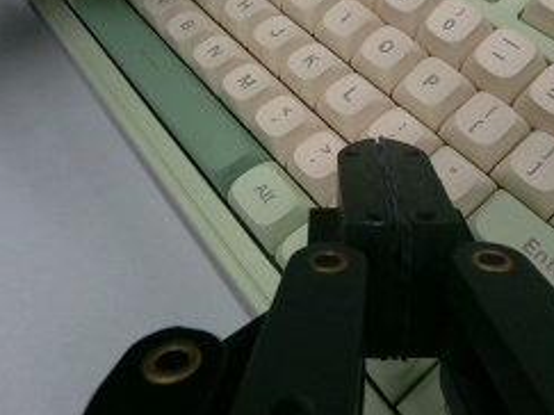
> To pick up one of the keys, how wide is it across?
0.017 m
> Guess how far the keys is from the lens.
0.141 m
